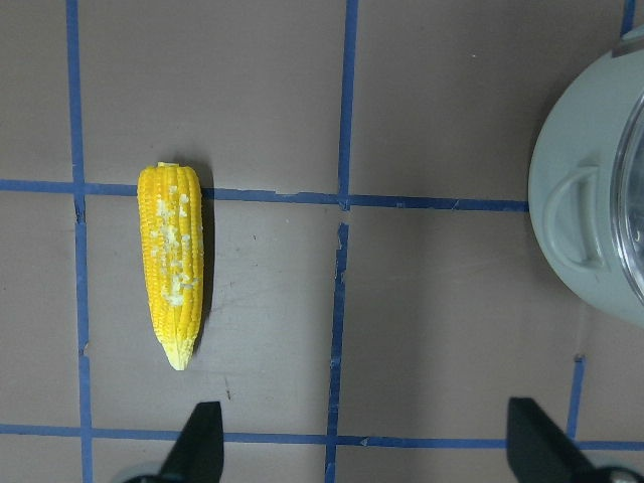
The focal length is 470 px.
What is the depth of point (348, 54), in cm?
40.7
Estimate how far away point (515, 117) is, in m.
0.418
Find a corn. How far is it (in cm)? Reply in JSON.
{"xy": [168, 193], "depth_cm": 37.6}
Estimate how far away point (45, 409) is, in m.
0.452
